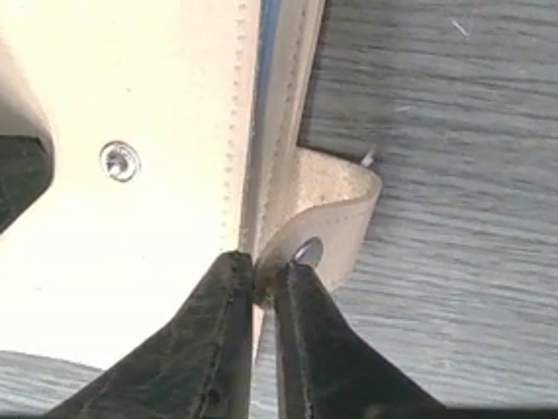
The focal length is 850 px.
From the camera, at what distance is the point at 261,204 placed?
17.1 cm

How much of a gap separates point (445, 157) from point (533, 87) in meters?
0.022

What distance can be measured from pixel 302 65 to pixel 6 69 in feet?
0.190

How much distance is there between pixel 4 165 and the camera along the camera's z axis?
0.163m

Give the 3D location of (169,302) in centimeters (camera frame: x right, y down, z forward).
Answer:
(-2.3, 2.0, 18.1)

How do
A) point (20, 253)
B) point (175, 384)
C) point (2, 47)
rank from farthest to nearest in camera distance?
point (20, 253), point (2, 47), point (175, 384)

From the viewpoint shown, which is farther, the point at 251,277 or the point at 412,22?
the point at 412,22

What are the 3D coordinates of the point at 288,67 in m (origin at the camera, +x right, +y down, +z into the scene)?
(0.002, -0.028, 0.164)

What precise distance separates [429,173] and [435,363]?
0.047 m

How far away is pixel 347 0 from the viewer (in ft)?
0.541

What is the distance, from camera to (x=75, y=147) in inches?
6.71

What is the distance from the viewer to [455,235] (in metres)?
0.180

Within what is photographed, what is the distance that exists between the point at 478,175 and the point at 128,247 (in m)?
0.074

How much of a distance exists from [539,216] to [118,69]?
0.293 ft

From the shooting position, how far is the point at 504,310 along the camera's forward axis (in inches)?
7.25

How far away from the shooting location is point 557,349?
0.185 meters

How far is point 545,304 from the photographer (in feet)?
0.595

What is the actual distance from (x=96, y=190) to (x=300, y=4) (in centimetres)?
5.6

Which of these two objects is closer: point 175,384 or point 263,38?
point 175,384

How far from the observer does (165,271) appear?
0.178 m

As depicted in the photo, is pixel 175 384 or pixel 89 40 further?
pixel 89 40

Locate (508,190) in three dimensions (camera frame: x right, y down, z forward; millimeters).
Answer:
(47, -4, 173)

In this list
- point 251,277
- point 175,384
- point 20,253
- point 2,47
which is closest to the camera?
point 175,384
